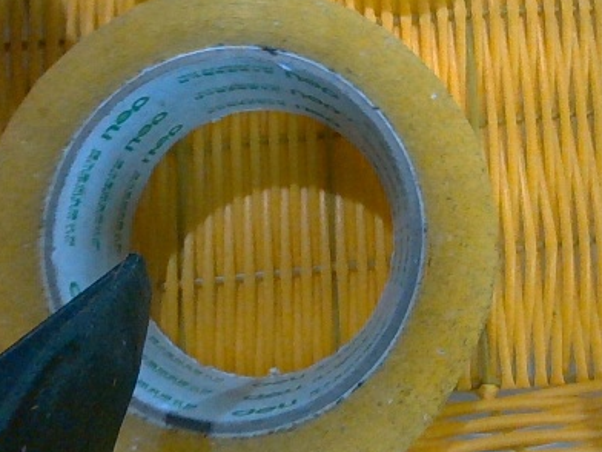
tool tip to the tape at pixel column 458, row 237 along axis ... 23 millimetres
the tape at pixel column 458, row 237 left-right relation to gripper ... Right
